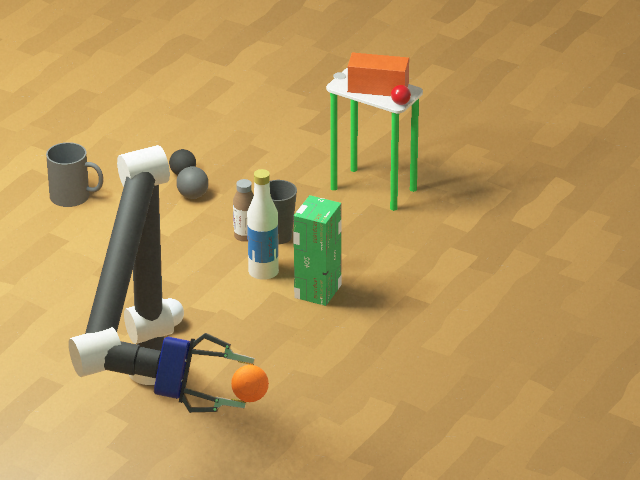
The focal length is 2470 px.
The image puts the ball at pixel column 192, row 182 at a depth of five hundred five centimetres.
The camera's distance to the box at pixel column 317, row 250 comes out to four hundred seventy-two centimetres.
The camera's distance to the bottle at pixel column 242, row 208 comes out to four hundred ninety-two centimetres.
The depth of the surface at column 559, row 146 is five hundred twenty-five centimetres.
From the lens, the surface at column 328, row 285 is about four hundred seventy-eight centimetres away.
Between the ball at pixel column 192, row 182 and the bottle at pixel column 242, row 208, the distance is seventeen centimetres.
